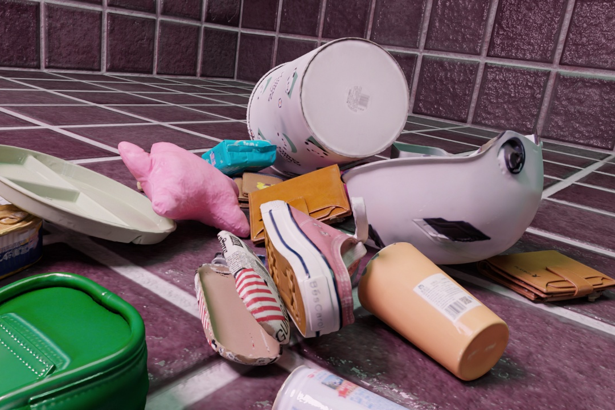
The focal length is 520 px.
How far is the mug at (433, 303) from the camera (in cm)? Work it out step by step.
Endpoints: (369, 260), (494, 364)
Physical size ≈ 14.5 cm
Size in pixels = √((494 − 369)² + (364 − 260)²) = 163 px
Distance from the camera = focal length × physical size / size in pixels = 520 × 14.5 / 163 = 46.3 cm
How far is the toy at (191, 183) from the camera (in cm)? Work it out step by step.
Endpoints: (118, 143), (249, 234)
Physical size ≈ 20.6 cm
Size in pixels = √((249 − 118)² + (234 − 143)²) = 160 px
Distance from the camera = focal length × physical size / size in pixels = 520 × 20.6 / 160 = 67.0 cm
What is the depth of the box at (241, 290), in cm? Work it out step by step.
Endpoints: (218, 232), (273, 362)
Physical size ≈ 12.4 cm
Size in pixels = √((273 − 218)² + (362 − 232)²) = 141 px
Distance from the camera = focal length × physical size / size in pixels = 520 × 12.4 / 141 = 45.7 cm
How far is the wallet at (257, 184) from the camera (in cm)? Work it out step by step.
Endpoints: (240, 206), (279, 177)
Physical size ≈ 8.0 cm
Size in pixels = √((279 − 240)² + (206 − 177)²) = 49 px
Distance from the camera = focal length × physical size / size in pixels = 520 × 8.0 / 49 = 84.9 cm
